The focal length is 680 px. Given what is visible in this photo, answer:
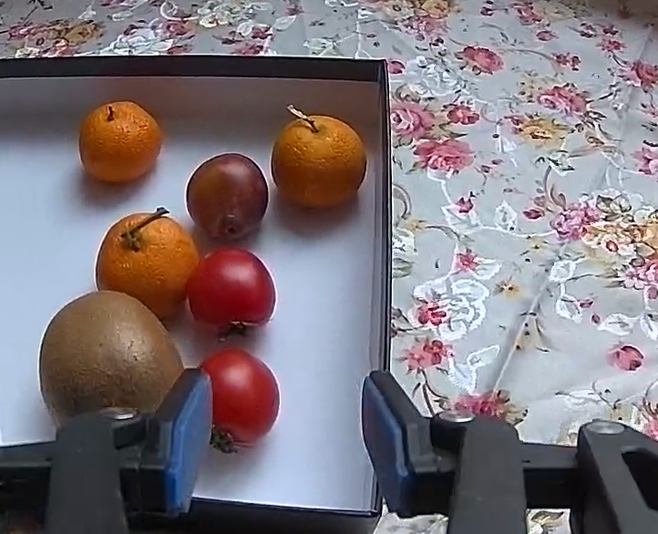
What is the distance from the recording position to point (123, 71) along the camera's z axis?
0.33 meters

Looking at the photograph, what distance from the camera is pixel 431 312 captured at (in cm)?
28.3

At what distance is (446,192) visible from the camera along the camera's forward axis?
1.064 feet

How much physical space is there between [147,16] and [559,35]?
27.4cm

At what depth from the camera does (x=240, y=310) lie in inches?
10.12

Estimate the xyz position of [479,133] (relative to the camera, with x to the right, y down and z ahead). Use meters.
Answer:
(0.080, -0.070, 0.349)

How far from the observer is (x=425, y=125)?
35.2cm

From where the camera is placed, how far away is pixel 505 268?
0.971 feet

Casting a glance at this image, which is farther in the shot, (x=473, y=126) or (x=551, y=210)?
(x=473, y=126)

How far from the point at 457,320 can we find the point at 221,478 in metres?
0.12

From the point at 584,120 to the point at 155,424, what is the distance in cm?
32.4

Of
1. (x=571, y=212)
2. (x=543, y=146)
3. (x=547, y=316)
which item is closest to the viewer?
(x=547, y=316)

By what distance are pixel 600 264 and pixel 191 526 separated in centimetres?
20.7

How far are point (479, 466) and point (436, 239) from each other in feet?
0.75

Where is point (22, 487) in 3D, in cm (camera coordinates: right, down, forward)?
(-4.2, 3.1, 8.5)

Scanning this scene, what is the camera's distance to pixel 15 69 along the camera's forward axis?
328 mm

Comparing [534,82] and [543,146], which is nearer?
[543,146]

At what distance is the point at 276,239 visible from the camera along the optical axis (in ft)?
0.99

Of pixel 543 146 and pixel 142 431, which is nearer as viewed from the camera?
pixel 142 431

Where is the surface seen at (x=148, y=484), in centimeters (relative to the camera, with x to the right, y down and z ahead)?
(-2.5, 3.1, 9.1)

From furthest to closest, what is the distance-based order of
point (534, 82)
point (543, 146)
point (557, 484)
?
1. point (534, 82)
2. point (543, 146)
3. point (557, 484)

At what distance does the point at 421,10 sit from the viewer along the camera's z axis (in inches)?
16.68

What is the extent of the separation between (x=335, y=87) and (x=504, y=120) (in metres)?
0.10
